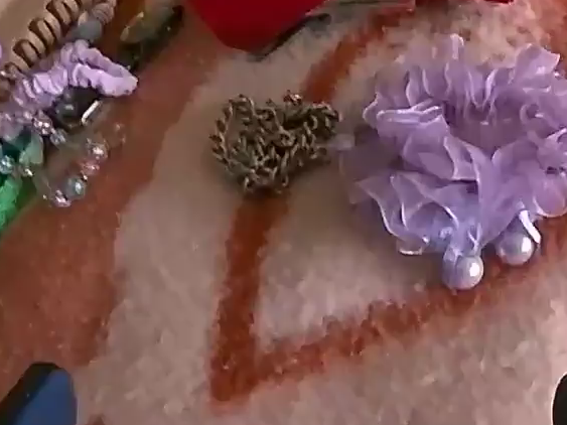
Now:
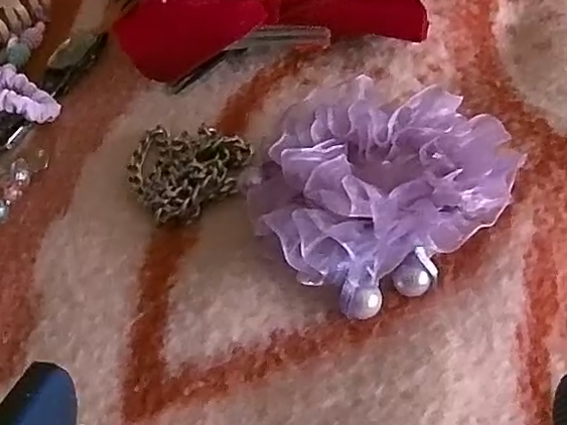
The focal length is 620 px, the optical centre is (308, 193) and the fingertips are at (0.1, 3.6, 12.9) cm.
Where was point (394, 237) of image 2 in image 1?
[498, 202]
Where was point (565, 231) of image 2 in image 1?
out of view
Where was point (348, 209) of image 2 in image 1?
[451, 172]
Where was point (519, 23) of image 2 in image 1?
out of view
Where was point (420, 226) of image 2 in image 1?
[525, 188]
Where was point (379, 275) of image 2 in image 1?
[482, 242]
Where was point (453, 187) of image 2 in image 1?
[558, 148]
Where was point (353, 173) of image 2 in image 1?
[454, 134]
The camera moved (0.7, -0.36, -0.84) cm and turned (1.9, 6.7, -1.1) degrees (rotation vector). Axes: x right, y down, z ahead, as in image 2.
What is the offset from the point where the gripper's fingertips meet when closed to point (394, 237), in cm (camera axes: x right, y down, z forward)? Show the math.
In image 1: (498, 202)
Lens distortion: too large to triangulate
Depth ≈ 16.2 cm
Right of the camera = (x - centre x) · depth / focal length = (394 - 308) · 16.2 / 620 = 2.2 cm
Down from the camera = (y - centre y) · depth / focal length = (237 - 193) · 16.2 / 620 = 1.1 cm
From the fingertips = (right, down, depth) - fingertips = (2.2, 1.1, 16.2) - (0.1, 3.6, 12.9) = (2.1, -2.5, 3.3) cm
Would the fingertips close on that exact spot? no
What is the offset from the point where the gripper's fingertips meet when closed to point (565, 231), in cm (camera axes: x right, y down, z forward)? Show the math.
In image 1: out of view, so can't triangulate
Depth ≈ 18.8 cm
Right of the camera ≈ 8.3 cm
Down from the camera ≈ 1.2 cm
From the fingertips = (right, down, depth) - fingertips = (8.3, 1.2, 18.8) - (0.1, 3.6, 12.9) = (8.2, -2.4, 5.9) cm
Would the fingertips close on that exact spot? no
